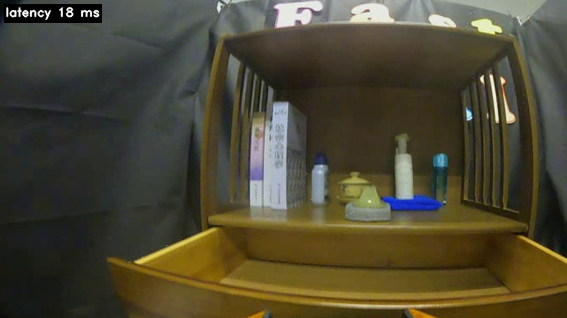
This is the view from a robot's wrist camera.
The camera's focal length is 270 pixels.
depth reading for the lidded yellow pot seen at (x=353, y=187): 590 mm
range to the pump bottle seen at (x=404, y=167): 597 mm
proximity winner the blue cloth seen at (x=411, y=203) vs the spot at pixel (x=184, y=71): The blue cloth seen at (x=411, y=203)
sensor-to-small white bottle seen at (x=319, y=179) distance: 600 mm
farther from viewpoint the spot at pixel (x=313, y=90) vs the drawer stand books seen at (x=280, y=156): The spot at pixel (x=313, y=90)
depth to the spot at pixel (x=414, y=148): 674 mm
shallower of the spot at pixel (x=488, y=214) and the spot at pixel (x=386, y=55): The spot at pixel (x=488, y=214)
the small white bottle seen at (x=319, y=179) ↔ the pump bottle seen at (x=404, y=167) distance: 205 mm
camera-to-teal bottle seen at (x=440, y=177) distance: 561 mm
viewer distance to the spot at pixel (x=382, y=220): 395 mm
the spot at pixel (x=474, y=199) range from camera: 522 mm
